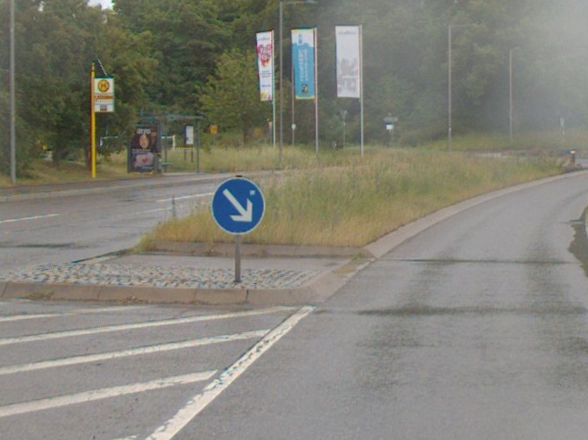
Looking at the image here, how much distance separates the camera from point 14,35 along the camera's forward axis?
153ft

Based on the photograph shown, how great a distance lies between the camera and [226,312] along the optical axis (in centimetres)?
1397

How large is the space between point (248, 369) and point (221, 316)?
3342mm

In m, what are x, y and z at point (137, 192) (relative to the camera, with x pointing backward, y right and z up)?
(-15.89, -1.67, 0.29)

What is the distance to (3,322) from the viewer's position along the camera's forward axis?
41.9ft

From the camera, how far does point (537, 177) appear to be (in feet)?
209

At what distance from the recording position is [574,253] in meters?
23.7

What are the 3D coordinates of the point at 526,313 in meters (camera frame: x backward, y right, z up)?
(-13.90, 2.26, -0.88)

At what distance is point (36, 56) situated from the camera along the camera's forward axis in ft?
159

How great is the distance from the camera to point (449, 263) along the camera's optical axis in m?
15.9

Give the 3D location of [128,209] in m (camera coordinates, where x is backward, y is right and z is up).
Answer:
(-15.85, -1.77, 0.11)

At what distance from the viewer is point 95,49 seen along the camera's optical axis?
181ft

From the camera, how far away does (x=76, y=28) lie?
1991 inches
